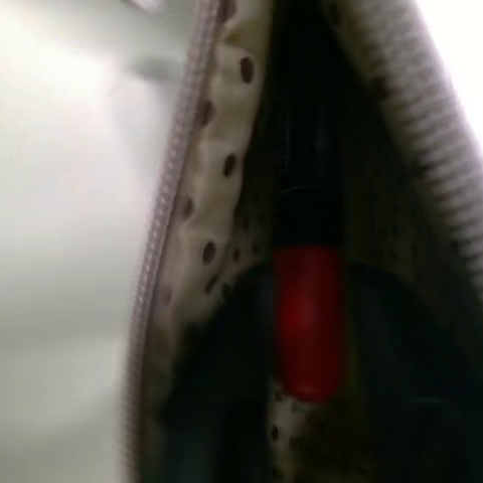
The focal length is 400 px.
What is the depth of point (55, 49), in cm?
12.5
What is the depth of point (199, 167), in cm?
6.7
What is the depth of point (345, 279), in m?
0.091
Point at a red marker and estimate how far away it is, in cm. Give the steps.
Position in the image: (304, 333)
Opposite edges: (276, 202), (341, 201)
Apparent size = sqrt((341 - 276)^2 + (202 - 201)^2) = 65 px
Actual size ≈ 1.5 cm
Depth = focal length * actual size / apparent size = 400 * 1.5 / 65 = 9.2 cm
